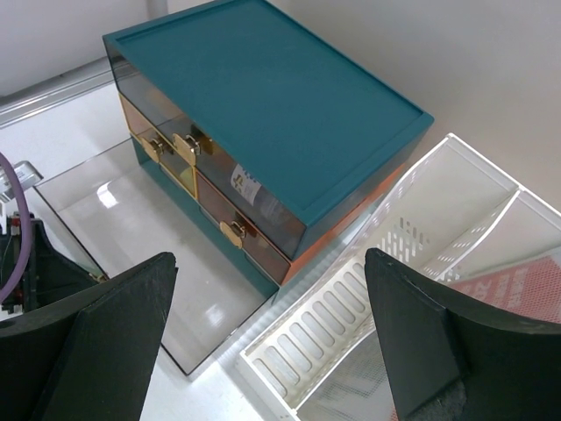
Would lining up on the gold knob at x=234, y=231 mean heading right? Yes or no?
No
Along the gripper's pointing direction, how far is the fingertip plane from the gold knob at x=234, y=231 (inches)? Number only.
6.3
